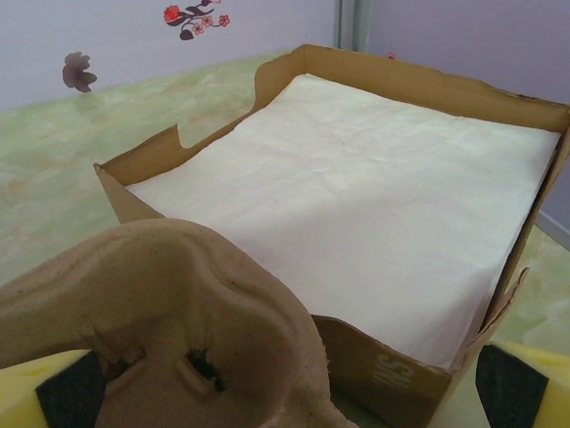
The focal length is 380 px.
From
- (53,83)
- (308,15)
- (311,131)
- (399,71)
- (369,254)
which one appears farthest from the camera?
(308,15)

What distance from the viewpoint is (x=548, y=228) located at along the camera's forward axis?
0.297 meters

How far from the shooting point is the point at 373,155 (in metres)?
0.238

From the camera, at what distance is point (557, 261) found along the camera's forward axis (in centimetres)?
21.2

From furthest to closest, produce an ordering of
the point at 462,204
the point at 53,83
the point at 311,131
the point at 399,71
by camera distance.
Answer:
1. the point at 53,83
2. the point at 399,71
3. the point at 311,131
4. the point at 462,204

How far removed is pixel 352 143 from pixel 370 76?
84 mm

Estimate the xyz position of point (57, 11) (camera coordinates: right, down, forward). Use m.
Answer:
(-0.219, -0.195, 0.362)

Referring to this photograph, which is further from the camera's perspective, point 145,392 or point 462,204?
point 462,204

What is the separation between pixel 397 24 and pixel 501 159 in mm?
248

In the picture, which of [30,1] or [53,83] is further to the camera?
[53,83]

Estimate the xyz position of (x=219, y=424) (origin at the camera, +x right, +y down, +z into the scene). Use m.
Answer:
(-0.021, 0.067, 0.120)

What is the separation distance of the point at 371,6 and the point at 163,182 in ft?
1.125

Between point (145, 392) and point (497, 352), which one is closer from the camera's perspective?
point (497, 352)

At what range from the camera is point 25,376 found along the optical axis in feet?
0.247

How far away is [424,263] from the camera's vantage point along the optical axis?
175mm

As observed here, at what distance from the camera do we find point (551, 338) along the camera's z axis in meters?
0.180

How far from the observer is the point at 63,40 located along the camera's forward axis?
37.9cm

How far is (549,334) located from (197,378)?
16.6 centimetres

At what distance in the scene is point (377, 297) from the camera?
0.536ft

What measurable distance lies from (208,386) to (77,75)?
397 millimetres

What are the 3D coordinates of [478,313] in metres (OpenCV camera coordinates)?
(0.079, 0.041, 0.155)

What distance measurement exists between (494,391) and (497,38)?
30.5 centimetres

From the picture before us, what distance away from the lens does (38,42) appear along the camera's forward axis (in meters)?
0.372
